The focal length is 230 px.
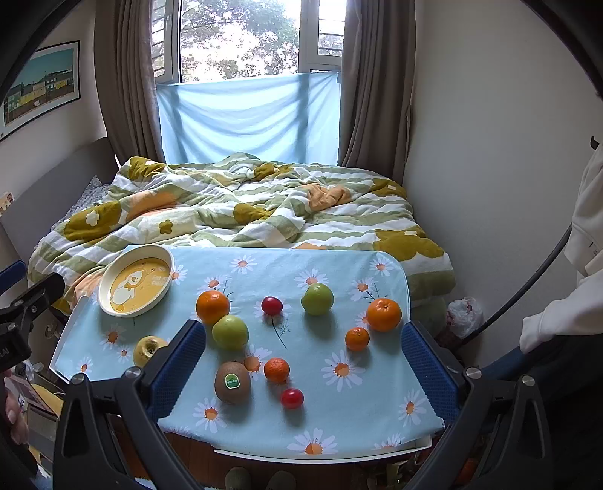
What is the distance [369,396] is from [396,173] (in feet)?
4.633

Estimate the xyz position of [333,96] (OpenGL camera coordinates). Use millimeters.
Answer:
(208, 1073, -1262)

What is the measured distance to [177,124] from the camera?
1.324m

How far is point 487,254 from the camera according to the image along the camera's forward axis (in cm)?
61.7

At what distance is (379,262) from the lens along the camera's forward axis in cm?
48.3

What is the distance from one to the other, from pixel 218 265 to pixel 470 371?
472mm

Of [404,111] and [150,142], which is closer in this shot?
[404,111]

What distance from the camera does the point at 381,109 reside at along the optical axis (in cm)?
116.4

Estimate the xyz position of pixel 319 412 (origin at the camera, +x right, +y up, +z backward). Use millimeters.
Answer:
(24, -211, -265)

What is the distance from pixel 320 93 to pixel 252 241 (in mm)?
1195

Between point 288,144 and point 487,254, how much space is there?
1.390m

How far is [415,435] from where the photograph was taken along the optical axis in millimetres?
220

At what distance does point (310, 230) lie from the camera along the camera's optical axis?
880mm

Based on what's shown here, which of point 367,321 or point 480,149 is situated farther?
point 480,149

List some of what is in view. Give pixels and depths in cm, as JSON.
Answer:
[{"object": "glossy red cherry tomato", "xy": [292, 398], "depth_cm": 25.7}, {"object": "smooth green apple", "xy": [230, 333], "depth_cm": 30.7}, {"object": "pebbly little mandarin", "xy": [277, 370], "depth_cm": 28.4}, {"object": "daisy-print tablecloth", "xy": [339, 279], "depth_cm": 44.7}]

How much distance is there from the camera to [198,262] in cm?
47.2

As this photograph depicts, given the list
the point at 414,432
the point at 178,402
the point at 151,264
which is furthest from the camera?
the point at 151,264

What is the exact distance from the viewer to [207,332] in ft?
1.153
